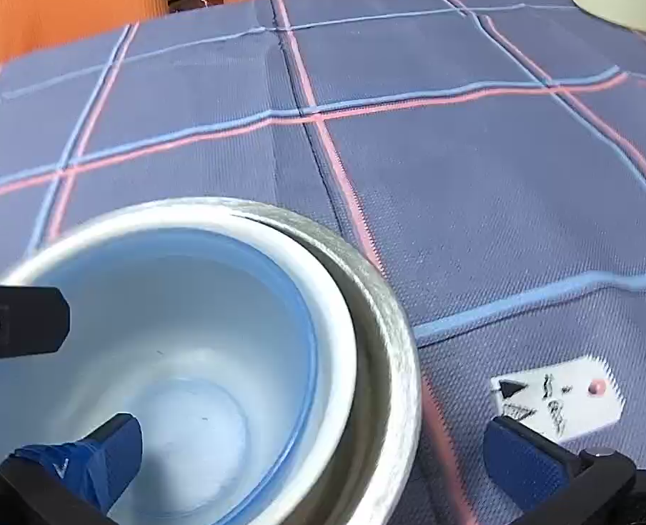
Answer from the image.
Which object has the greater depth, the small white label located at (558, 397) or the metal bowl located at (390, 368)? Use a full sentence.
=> Between the metal bowl located at (390, 368) and the small white label located at (558, 397), the one that lies farther from the camera is the small white label.
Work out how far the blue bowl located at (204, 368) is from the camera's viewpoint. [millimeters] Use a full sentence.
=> The estimated depth of the blue bowl located at (204, 368) from the camera is 166 mm.
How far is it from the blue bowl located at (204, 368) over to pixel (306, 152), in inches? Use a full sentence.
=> The vector from the blue bowl located at (204, 368) to pixel (306, 152) has a length of 5.3 in.
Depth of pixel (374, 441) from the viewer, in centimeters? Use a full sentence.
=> Pixel (374, 441) lies at roughly 10.5 cm from the camera.
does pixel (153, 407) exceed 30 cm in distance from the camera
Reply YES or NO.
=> NO
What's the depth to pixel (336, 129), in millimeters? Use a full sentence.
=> In this image, the depth of pixel (336, 129) is roughly 276 mm.
